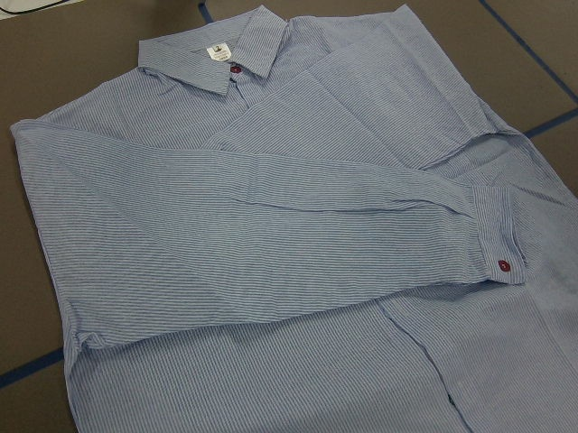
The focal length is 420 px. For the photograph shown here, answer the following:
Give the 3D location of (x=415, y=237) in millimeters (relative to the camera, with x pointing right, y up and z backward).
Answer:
(128, -19, -425)

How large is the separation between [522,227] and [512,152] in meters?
0.103

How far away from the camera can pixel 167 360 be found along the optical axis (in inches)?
13.84

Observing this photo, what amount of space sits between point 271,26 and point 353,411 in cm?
44.8

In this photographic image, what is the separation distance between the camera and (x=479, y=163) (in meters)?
0.488

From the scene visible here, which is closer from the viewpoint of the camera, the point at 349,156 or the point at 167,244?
the point at 167,244

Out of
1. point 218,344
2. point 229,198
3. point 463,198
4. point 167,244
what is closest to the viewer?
point 218,344

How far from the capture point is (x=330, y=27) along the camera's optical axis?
1.827 ft

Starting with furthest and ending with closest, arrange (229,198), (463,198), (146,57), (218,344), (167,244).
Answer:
(146,57) > (463,198) > (229,198) > (167,244) > (218,344)

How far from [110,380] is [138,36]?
1.283ft

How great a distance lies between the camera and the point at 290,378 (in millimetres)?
355

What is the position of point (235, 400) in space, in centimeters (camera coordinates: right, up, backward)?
(-4.4, -14.9, -34.3)

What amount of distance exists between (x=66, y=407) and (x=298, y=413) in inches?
7.21

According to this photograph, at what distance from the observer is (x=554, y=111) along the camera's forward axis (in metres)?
0.546

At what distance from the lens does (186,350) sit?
0.356 metres

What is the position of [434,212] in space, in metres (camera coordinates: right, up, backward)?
(0.152, 0.007, -0.438)

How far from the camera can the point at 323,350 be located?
36.9cm

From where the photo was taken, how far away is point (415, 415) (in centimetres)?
35.6

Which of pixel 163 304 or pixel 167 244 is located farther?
pixel 167 244

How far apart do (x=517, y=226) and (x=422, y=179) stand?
0.115 meters

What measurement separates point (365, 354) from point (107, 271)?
0.791 ft

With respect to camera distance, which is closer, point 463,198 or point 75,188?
point 75,188

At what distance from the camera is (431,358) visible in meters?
0.377
